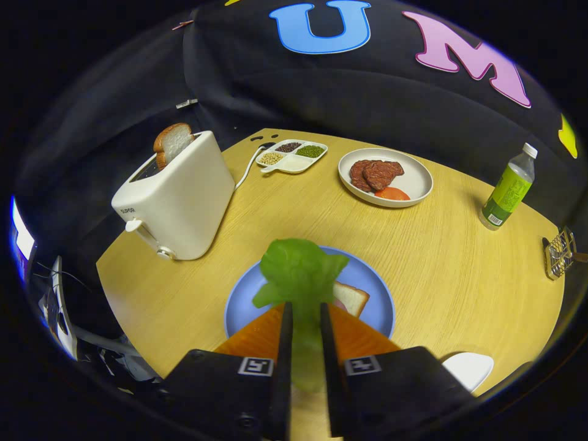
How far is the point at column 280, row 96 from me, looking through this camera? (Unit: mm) Around 583 mm.
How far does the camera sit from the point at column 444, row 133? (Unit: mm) Around 385 mm.
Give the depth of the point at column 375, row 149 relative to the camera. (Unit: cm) Around 44.2 cm.
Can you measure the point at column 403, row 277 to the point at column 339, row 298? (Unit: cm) Around 11.4 cm.
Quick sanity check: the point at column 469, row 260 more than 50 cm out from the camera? No.
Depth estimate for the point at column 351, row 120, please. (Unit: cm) Around 53.3 cm.
